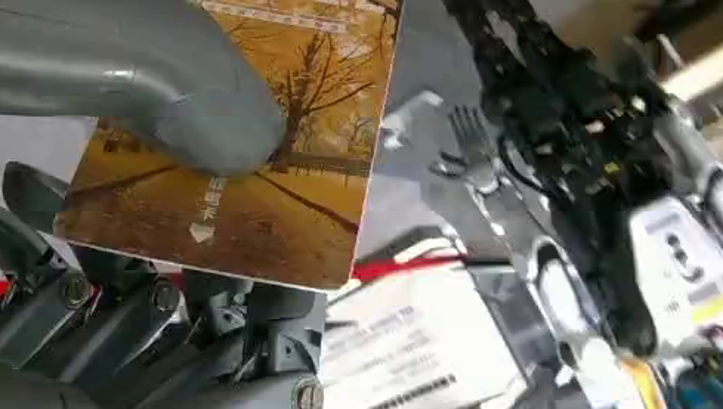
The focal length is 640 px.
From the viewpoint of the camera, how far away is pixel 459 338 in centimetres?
763.8

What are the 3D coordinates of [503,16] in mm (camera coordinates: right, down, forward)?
(434, -585, 2158)

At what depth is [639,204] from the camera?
1.821 meters

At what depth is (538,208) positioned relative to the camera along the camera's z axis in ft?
6.226

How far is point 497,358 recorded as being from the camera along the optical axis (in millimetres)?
7516

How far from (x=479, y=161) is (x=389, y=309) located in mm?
6109

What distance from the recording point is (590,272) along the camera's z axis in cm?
188.9

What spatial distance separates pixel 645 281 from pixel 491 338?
6.016 meters

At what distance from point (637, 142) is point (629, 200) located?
162mm

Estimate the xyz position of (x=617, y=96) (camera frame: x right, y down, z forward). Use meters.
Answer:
(0.736, -0.309, 2.031)

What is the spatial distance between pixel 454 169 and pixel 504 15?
561mm

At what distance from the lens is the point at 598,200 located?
1.917 meters

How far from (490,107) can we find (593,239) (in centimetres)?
48.9

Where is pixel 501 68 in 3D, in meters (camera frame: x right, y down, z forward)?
(0.408, -0.401, 2.034)

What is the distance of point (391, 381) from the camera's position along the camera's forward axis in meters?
7.782

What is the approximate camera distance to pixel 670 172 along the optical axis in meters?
1.915

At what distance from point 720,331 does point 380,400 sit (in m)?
6.405

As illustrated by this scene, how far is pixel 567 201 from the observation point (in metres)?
1.916
